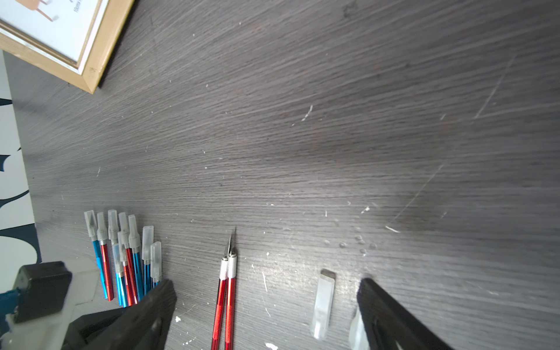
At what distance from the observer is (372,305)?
0.277 ft

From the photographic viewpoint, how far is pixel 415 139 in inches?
4.39

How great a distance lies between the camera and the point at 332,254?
0.143 meters

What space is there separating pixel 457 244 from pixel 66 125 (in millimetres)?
565

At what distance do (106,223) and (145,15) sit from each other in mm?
289

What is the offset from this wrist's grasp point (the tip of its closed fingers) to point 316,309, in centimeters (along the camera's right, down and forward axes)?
(3.4, 4.4, 5.3)

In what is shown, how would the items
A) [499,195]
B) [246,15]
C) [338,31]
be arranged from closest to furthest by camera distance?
[499,195]
[338,31]
[246,15]

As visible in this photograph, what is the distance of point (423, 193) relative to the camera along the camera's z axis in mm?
113

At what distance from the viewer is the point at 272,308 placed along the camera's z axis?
0.176 meters

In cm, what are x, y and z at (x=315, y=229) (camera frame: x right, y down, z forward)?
(3.4, 3.8, 14.7)

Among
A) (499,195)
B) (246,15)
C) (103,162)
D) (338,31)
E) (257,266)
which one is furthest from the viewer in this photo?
(103,162)

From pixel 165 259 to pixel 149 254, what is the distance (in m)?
0.021

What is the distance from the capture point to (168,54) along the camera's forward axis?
20.4cm

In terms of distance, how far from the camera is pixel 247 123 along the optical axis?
0.546 ft

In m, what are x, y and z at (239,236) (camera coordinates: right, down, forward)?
(-0.030, 0.053, 0.186)

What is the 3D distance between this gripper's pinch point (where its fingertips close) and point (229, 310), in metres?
0.130

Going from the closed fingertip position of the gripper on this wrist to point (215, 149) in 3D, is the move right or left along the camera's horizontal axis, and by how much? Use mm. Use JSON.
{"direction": "left", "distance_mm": 54}

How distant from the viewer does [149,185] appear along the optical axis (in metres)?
0.253

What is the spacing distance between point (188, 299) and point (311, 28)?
0.287m

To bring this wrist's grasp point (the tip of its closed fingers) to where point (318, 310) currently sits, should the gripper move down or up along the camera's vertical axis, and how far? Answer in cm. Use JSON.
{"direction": "down", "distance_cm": 4.3}

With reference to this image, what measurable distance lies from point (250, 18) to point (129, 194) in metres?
0.267

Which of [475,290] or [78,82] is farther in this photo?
[78,82]

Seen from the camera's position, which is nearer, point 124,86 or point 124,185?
point 124,86

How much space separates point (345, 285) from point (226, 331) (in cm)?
13.6

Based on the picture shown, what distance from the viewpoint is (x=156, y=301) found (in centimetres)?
7.4

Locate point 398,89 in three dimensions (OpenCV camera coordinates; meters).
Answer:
(0.074, -0.047, 0.113)

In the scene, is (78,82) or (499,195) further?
(78,82)
